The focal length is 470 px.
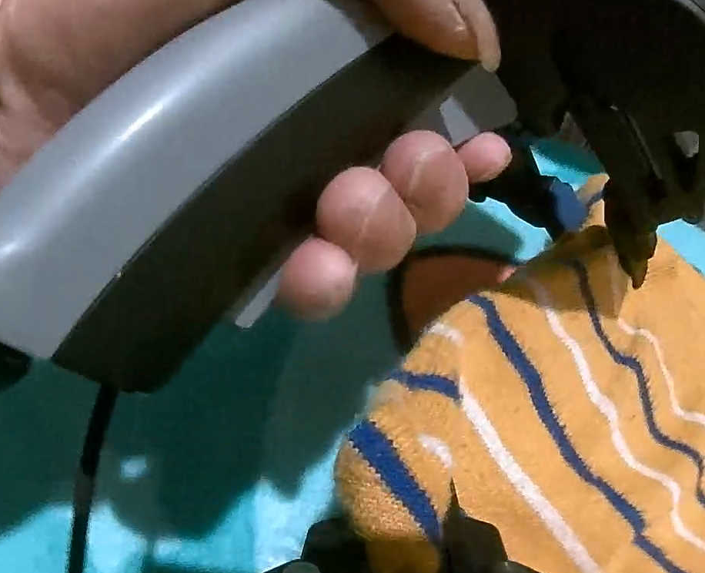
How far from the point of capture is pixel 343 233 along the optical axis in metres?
0.069

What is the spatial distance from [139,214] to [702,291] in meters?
0.279

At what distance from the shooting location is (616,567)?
11.3 cm

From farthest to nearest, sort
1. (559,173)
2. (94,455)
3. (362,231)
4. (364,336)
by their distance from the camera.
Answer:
(559,173) → (364,336) → (94,455) → (362,231)

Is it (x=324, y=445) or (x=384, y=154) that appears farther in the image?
(x=324, y=445)

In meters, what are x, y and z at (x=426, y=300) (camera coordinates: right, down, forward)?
(0.036, 0.007, 0.227)

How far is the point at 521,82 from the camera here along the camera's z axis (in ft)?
0.298

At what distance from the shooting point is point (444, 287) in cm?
23.4

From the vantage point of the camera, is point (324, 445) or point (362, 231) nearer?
point (362, 231)

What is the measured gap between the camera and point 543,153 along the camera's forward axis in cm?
33.9

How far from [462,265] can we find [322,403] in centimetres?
11.0

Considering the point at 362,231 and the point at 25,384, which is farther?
the point at 25,384

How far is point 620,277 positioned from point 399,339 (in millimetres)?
101

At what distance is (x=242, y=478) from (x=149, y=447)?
0.136 ft

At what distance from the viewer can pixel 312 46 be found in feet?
0.192

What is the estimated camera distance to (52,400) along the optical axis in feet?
0.584

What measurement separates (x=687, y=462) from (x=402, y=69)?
0.176 m

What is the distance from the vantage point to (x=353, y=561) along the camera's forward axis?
77 mm

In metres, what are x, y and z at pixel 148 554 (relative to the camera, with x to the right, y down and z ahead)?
(-0.077, 0.093, 0.139)

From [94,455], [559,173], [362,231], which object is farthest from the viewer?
[559,173]

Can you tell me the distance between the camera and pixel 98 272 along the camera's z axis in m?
0.049

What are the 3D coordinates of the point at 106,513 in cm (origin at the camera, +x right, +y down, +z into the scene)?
(-9.6, 8.2, 14.7)
